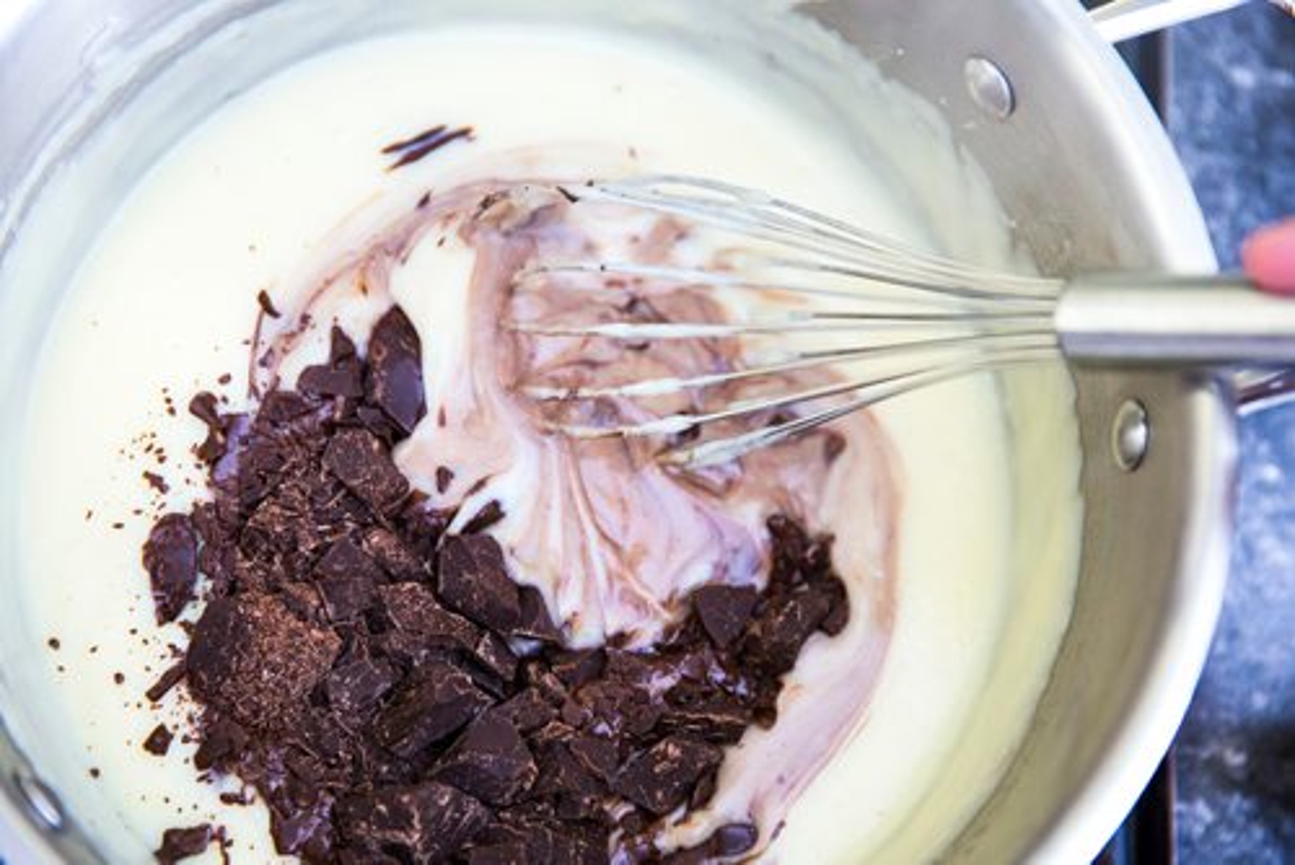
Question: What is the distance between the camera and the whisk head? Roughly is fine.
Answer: 18in

